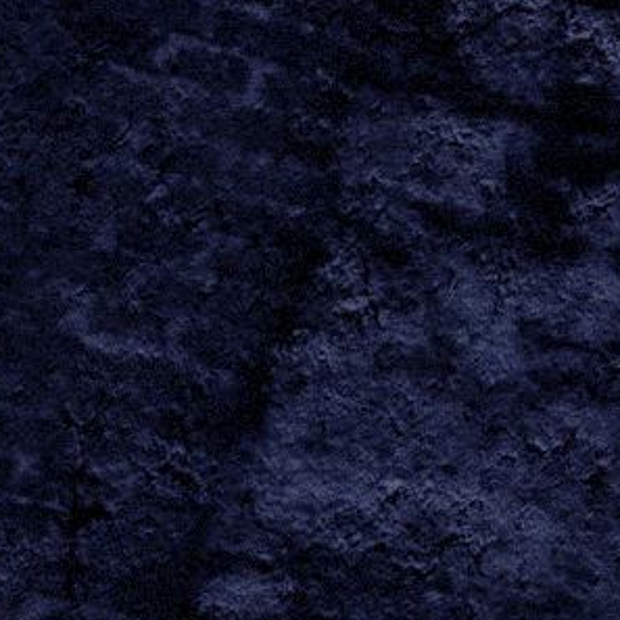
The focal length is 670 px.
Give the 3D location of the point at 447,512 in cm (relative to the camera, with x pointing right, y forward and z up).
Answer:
(25, 122, -35)

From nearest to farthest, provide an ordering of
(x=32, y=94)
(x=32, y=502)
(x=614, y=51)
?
(x=614, y=51) < (x=32, y=502) < (x=32, y=94)

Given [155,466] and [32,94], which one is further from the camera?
[32,94]

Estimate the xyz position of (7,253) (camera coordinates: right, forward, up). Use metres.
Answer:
(-0.81, 2.05, 0.18)

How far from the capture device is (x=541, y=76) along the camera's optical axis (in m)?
1.06

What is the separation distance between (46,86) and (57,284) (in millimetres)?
946

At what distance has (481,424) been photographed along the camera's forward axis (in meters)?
1.18

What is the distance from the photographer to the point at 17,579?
134 cm

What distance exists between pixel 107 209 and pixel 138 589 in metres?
0.66

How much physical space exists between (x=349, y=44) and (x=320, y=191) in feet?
0.84

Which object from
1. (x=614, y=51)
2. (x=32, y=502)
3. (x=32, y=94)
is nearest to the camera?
(x=614, y=51)

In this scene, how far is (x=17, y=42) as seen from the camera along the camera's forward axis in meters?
1.92

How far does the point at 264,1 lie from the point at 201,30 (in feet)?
0.38

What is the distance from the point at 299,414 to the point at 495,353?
1.17 feet

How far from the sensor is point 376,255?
3.80ft

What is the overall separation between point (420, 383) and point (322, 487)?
0.25 metres

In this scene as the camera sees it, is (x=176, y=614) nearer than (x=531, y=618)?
No

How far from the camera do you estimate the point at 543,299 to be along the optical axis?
3.71 ft

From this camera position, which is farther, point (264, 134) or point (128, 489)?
point (128, 489)

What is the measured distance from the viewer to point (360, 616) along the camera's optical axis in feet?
4.17

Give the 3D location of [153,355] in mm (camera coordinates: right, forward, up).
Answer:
(-253, 1241, -68)

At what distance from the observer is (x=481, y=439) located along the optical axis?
119cm

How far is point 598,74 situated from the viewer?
1049 mm
